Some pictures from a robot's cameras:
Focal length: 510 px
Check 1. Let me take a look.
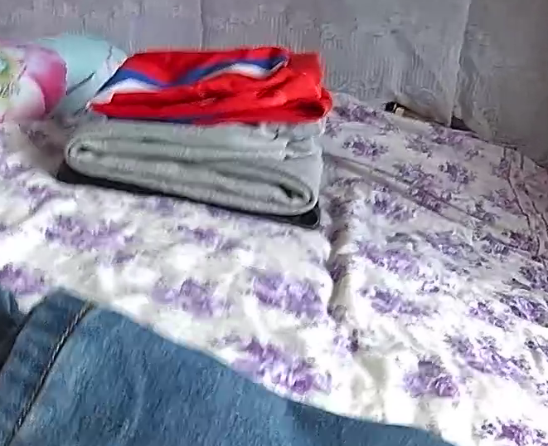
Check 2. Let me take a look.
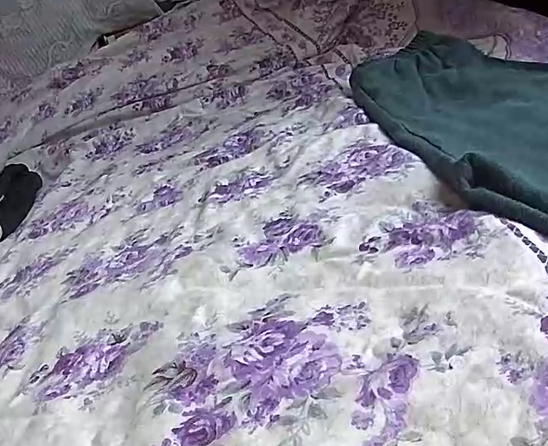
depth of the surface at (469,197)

It's 22.0 centimetres away.

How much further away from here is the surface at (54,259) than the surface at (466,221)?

Around 12.7 centimetres deeper.

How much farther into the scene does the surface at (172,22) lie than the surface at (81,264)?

42.1 centimetres, approximately.

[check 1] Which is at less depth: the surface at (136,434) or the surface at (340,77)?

I'd say the surface at (136,434).

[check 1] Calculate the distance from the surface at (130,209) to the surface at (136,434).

approx 31.6 centimetres

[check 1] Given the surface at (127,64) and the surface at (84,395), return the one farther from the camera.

The surface at (127,64) is deeper.

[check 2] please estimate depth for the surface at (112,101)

About 67.1 centimetres from the camera.

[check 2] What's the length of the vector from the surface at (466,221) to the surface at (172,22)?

Estimated: 64.5 centimetres.

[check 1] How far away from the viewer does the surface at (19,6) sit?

About 88.8 centimetres from the camera.

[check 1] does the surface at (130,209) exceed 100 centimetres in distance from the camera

no

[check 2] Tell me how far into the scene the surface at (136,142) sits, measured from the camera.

The depth is 56.4 centimetres.

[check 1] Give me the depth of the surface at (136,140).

Looks like 46.4 centimetres.

